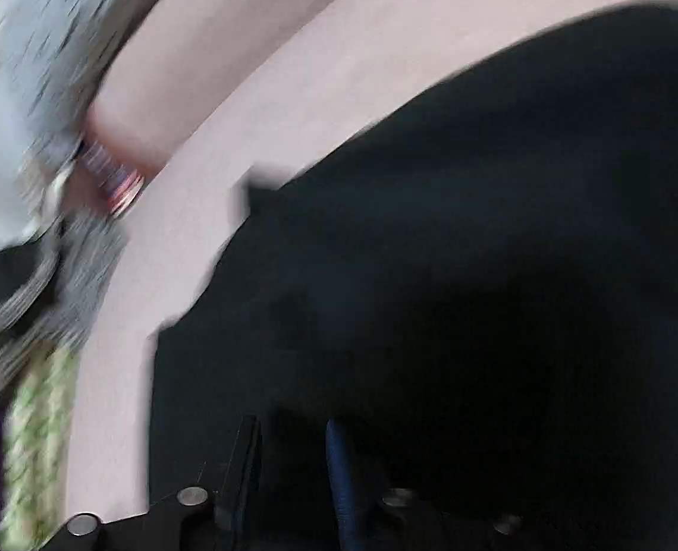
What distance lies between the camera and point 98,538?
4.9cm

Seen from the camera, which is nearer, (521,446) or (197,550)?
(197,550)

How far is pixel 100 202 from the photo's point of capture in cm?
56.7

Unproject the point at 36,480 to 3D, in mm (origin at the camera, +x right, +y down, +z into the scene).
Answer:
(-515, 335, 391)

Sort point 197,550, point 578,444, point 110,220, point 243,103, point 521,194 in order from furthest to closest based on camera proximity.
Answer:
point 110,220 → point 243,103 → point 521,194 → point 578,444 → point 197,550

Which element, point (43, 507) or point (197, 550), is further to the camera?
point (43, 507)

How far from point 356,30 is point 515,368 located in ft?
1.15

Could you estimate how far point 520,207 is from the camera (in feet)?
0.40

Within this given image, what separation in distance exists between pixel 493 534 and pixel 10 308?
0.74 metres

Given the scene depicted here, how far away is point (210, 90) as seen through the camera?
0.45m

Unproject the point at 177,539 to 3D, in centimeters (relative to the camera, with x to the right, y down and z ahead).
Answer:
(-3.1, 5.1, 5.2)

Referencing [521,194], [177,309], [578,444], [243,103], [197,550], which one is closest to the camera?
[197,550]

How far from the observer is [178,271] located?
14.29 inches

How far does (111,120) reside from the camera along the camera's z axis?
485 mm

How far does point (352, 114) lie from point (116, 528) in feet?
0.91

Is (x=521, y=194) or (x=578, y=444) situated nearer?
(x=578, y=444)

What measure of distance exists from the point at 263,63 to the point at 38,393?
0.66m

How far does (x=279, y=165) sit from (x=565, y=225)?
24.0cm

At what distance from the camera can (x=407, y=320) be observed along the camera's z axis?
0.433 ft

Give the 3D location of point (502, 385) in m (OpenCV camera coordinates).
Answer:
(0.053, 0.033, 0.105)

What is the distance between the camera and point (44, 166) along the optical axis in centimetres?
50.5

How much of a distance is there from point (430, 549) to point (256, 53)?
517 mm

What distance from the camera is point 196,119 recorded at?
0.49 metres
